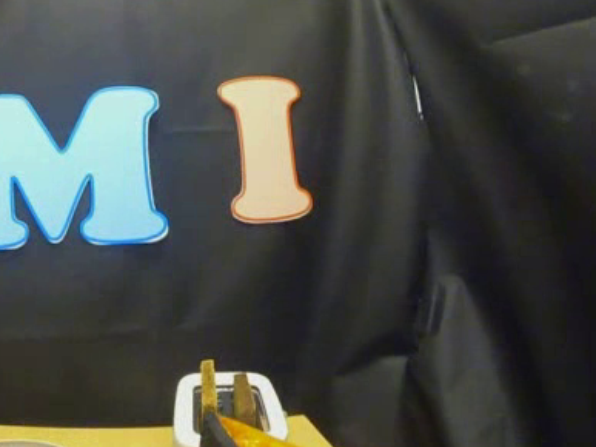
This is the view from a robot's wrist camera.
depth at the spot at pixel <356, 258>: 106 cm
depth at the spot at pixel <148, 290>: 87 cm
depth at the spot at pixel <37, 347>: 77 cm
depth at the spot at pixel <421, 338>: 102 cm
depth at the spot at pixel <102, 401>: 82 cm
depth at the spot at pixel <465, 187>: 97 cm
